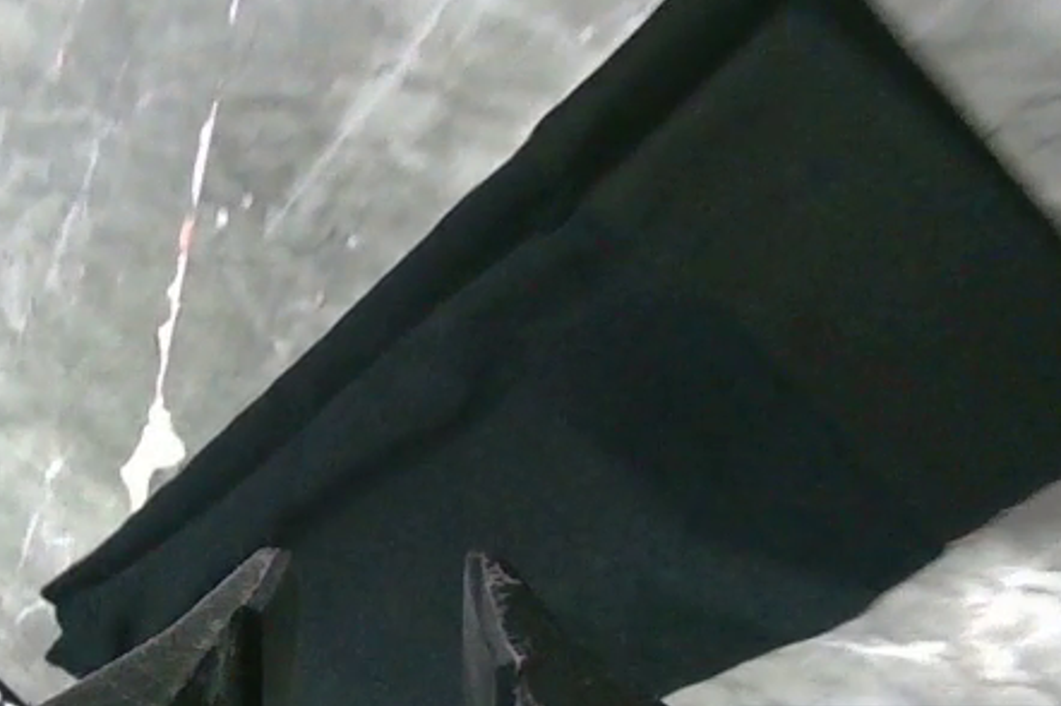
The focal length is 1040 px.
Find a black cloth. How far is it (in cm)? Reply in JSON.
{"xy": [745, 344], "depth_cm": 17.4}
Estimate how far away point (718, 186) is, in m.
0.168
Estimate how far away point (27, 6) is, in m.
0.246
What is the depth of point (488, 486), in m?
0.214
